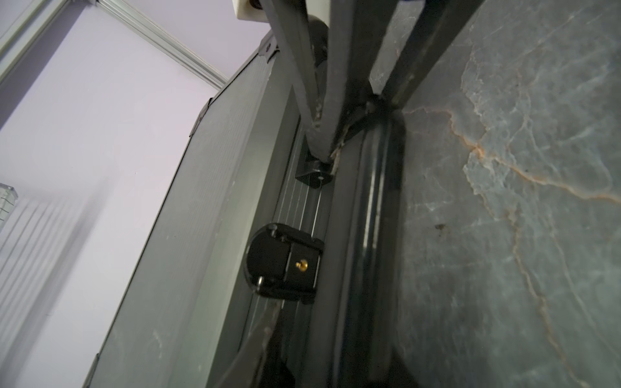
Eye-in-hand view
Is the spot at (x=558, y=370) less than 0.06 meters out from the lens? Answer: no
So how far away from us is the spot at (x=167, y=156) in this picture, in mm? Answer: Close to 585 millimeters.
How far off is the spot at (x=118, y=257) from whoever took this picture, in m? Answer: Somewhere near 0.497 meters.
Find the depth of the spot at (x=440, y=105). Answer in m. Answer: The camera is 0.155 meters from the spot at (x=440, y=105).
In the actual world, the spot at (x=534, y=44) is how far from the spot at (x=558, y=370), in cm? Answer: They're about 15.4 centimeters apart.
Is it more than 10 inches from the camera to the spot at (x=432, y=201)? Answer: no
